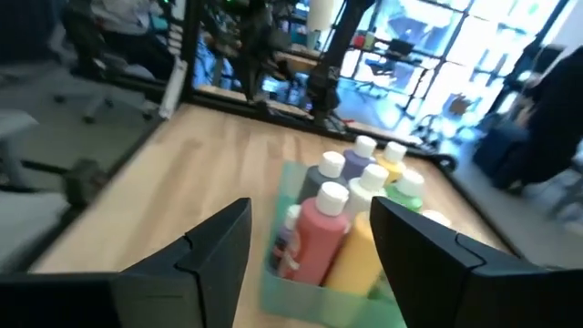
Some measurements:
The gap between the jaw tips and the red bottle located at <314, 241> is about one hundred eighty-nine millimetres.
